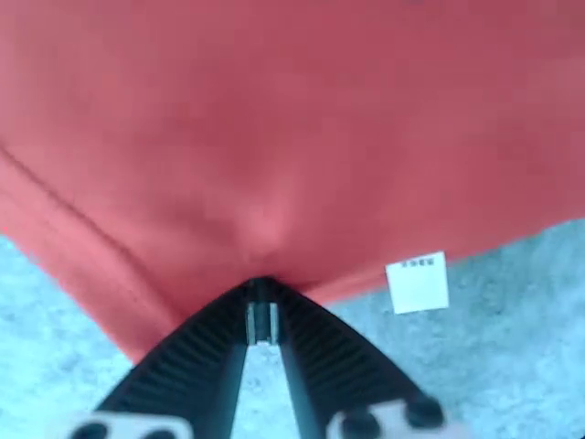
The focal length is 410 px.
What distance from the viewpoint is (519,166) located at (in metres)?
0.107

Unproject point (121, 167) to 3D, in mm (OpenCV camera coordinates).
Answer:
(-38, -12, 93)

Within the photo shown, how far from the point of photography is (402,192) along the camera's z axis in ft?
0.353

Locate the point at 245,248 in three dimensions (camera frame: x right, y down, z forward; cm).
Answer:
(-1.2, 0.7, 11.0)

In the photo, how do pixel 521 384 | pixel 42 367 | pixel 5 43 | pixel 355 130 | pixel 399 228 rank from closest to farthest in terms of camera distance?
pixel 5 43
pixel 355 130
pixel 399 228
pixel 42 367
pixel 521 384

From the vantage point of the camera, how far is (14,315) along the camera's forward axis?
12.1 cm

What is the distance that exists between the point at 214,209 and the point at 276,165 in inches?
0.76

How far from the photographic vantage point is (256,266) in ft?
0.377

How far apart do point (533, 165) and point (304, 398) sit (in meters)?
0.082

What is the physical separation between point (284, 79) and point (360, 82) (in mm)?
16

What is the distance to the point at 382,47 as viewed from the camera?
0.272 feet

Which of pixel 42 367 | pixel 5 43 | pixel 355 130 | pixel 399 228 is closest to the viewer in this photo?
pixel 5 43

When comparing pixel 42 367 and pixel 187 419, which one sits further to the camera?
pixel 42 367

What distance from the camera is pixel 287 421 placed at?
0.177 metres

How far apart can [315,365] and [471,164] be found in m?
0.063

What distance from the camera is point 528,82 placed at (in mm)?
93

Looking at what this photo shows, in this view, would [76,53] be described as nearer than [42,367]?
Yes

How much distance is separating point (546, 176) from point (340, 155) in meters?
0.058

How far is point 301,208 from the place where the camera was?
0.107 meters

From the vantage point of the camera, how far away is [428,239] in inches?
4.62

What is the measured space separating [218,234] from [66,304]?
0.053m

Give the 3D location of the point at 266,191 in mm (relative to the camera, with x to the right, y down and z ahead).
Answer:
(-6, -7, 101)

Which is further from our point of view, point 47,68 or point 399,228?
point 399,228
